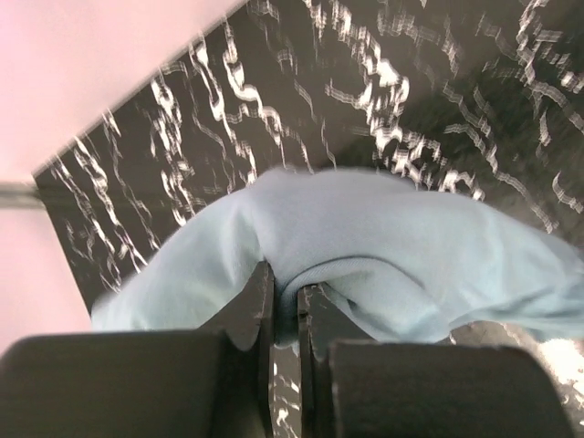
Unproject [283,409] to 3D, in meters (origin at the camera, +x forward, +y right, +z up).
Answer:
(0.434, -0.012, -0.229)

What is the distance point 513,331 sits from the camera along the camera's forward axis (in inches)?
13.60

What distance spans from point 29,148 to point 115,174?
127mm

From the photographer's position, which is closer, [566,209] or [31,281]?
[566,209]

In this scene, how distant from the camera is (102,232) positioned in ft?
1.704

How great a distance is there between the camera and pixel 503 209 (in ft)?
1.149

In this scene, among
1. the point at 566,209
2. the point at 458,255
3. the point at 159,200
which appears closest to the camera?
the point at 458,255

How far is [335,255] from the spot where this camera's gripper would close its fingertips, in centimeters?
2.7

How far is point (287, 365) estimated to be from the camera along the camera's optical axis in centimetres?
43.0

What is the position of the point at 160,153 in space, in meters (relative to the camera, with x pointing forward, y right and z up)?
(0.482, -0.181, 0.093)

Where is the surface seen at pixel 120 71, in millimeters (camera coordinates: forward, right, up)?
(453, -222, 194)

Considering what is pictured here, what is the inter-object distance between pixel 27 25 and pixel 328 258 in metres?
0.399

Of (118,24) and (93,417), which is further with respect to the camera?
(118,24)

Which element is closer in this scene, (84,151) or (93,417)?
(93,417)

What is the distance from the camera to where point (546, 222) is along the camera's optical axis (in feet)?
1.110

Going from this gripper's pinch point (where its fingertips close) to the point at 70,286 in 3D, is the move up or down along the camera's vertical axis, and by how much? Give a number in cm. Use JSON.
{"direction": "down", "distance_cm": 7.9}

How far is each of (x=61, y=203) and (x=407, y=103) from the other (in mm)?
518

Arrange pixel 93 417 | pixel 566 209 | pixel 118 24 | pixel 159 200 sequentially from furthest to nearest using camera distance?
pixel 159 200 → pixel 118 24 → pixel 566 209 → pixel 93 417

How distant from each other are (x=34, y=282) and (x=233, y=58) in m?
0.438

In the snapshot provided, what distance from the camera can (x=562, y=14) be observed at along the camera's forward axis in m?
0.329

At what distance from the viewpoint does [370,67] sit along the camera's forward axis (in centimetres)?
38.8

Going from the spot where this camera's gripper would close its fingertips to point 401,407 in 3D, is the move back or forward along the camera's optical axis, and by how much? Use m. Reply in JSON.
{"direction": "back", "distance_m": 0.117}

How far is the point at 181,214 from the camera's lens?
473 mm

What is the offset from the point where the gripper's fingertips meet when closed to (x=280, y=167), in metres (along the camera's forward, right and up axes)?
(0.276, -0.013, 0.085)

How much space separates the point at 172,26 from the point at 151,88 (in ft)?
0.310

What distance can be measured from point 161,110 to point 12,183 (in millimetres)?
285

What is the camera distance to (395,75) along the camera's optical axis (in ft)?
1.245
